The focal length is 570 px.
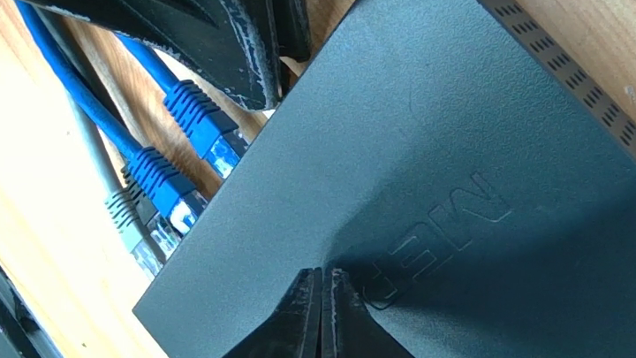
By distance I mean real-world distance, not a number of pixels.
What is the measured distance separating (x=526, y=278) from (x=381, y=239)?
3.5 centimetres

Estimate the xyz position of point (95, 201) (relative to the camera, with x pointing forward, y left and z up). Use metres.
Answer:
(0.239, 0.093, -0.010)

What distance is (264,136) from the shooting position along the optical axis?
0.486 ft

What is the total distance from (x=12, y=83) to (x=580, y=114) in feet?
0.751

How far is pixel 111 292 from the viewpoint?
25.3 centimetres

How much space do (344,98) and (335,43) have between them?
0.012m

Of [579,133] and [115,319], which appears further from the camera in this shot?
[115,319]

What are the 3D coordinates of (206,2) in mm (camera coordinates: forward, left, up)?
(119, 23, 36)

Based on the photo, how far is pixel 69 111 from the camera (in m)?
0.231

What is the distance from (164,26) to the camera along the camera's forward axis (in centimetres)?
13.4

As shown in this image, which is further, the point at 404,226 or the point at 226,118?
the point at 226,118

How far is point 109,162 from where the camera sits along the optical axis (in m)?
0.218

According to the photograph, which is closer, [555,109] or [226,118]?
[555,109]

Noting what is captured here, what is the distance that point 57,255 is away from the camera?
0.267 meters

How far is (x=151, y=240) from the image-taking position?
0.203 meters

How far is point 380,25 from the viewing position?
4.84 inches
